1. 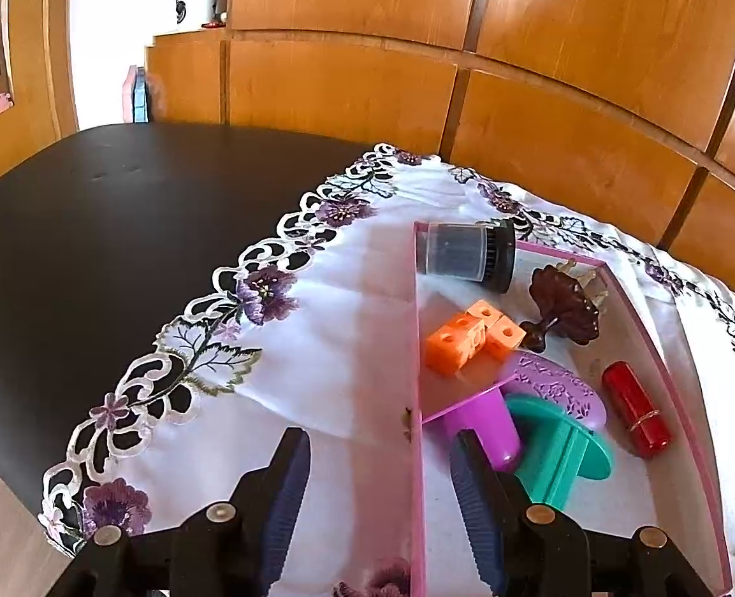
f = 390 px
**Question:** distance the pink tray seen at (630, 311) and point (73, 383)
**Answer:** 419 mm

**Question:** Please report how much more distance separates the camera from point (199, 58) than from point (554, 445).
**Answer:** 390 mm

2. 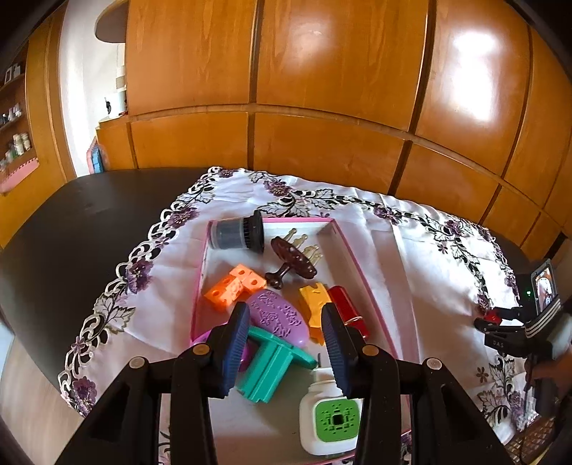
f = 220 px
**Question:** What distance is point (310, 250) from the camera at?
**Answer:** 245 mm

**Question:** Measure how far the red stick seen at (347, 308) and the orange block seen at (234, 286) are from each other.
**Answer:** 124 mm

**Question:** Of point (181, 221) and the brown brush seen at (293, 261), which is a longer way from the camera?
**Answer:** Point (181, 221)

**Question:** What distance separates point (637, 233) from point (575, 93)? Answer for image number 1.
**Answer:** 241 mm

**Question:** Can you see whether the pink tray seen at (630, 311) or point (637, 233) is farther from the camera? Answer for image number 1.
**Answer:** Point (637, 233)

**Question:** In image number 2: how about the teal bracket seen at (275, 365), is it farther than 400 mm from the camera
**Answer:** No

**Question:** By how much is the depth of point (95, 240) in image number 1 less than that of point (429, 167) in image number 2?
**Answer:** 137 mm

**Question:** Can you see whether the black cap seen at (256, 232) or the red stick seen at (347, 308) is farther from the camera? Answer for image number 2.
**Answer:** The black cap

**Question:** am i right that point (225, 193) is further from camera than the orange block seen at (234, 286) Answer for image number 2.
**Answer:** Yes

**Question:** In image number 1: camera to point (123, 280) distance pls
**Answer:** 280 mm

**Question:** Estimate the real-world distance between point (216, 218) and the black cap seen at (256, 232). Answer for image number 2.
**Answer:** 123 mm

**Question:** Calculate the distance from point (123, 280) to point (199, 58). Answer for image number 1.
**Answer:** 503 mm

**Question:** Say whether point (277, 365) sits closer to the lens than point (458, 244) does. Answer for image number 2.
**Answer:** Yes

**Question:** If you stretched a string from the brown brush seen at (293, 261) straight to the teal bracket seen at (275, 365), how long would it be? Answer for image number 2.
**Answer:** 112 mm

